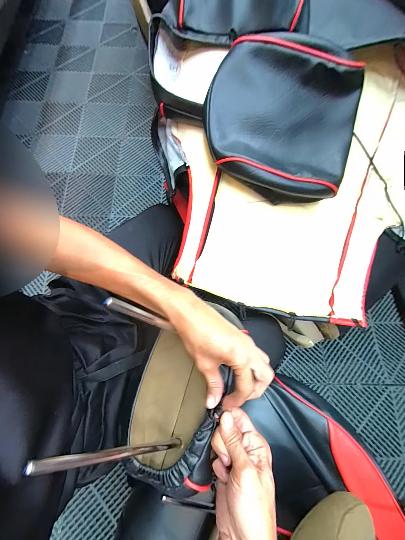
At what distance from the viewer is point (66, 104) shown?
1005 millimetres

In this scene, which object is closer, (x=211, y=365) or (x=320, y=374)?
(x=211, y=365)

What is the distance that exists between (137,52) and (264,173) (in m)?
1.364

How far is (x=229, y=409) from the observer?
0.274 metres

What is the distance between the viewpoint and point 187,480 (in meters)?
0.265

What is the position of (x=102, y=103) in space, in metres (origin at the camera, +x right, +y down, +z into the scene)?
(-0.494, -0.820, 1.047)

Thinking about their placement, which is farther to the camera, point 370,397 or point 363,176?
point 370,397

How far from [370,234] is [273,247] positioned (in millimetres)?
225

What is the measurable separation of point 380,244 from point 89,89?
55.01 inches

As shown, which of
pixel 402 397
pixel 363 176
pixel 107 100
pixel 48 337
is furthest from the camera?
pixel 107 100

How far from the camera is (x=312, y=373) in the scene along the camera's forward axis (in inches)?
27.90

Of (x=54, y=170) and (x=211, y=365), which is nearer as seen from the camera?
(x=211, y=365)

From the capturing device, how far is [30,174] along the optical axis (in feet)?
2.916

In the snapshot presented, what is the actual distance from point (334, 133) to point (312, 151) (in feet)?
0.174

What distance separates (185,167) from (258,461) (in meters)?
0.440

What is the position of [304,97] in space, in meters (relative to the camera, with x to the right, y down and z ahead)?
(0.171, -0.288, 0.354)

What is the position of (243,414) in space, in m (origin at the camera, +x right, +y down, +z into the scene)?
(0.055, 0.194, 0.285)

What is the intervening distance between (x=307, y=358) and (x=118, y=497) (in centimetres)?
70.4

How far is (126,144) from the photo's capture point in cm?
98.4

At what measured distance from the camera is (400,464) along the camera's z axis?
63.7 centimetres

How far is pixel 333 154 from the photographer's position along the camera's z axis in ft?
1.271

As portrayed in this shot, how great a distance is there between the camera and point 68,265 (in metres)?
0.276

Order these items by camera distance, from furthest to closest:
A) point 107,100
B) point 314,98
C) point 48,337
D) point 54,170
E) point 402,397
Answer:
point 107,100
point 54,170
point 402,397
point 314,98
point 48,337
